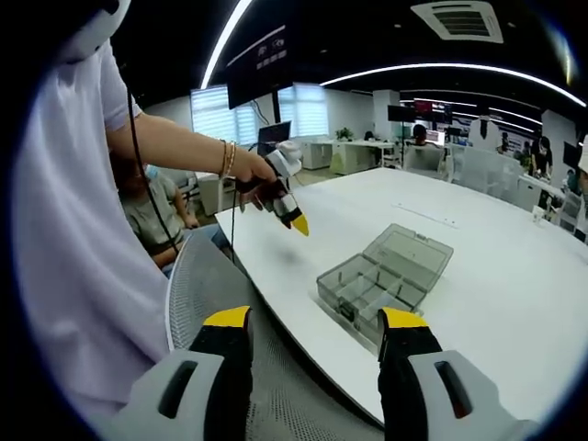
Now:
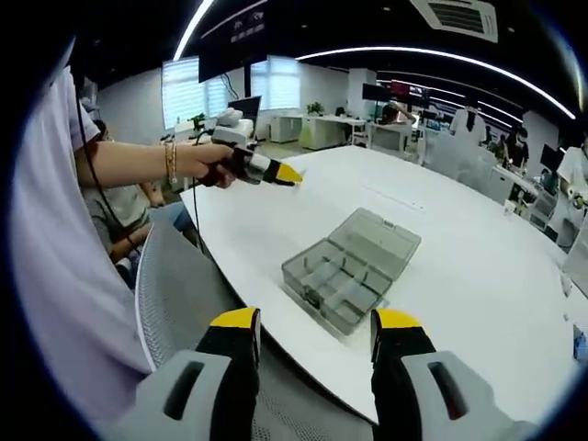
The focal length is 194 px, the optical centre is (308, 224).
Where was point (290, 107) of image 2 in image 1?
[320, 134]
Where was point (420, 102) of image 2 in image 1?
[444, 118]
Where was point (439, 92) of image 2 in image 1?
[461, 106]
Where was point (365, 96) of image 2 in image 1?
[390, 117]
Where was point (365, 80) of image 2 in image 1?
[389, 101]
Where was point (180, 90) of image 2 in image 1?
[210, 118]
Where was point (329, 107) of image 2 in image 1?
[358, 132]
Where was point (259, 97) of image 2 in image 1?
[289, 123]
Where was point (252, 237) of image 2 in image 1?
[287, 254]
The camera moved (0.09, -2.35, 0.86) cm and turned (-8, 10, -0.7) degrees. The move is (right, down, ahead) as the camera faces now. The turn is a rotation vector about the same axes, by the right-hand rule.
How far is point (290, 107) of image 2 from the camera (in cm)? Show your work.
In image 1: (320, 134)
Lens distortion: too large to triangulate
Estimated depth ≈ 465.0 cm
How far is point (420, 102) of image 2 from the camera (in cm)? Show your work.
In image 1: (444, 118)
Lens distortion: too large to triangulate
Estimated depth ≈ 208.5 cm
